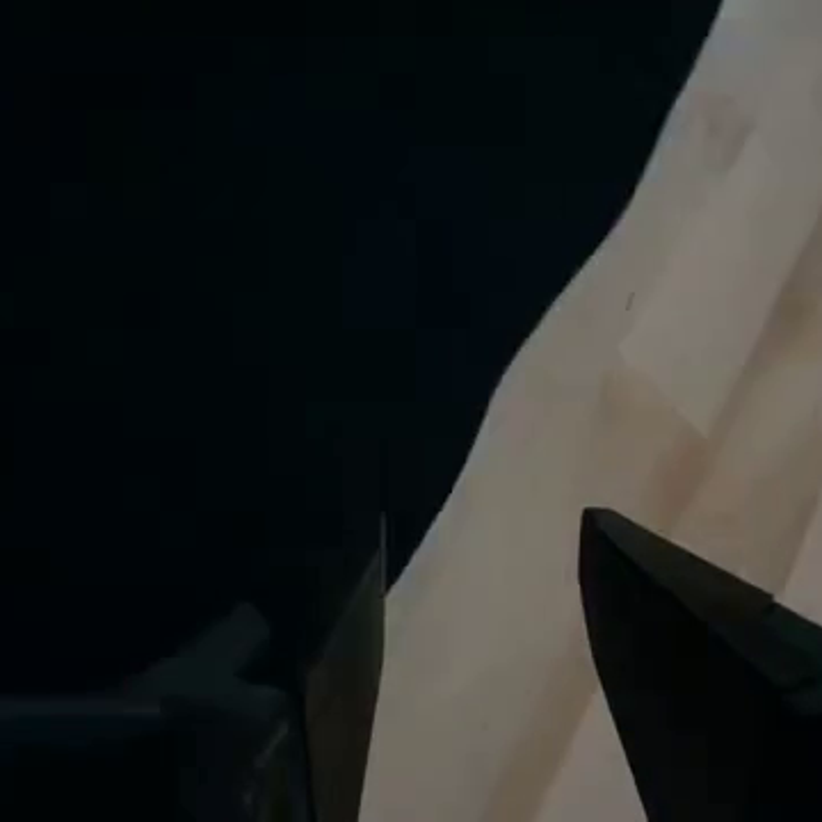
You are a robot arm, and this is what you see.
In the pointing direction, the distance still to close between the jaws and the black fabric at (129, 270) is 8.5 cm.
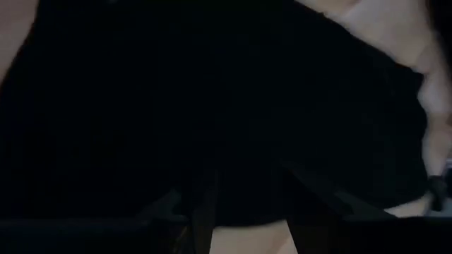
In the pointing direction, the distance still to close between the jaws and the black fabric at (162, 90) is 6.4 cm.
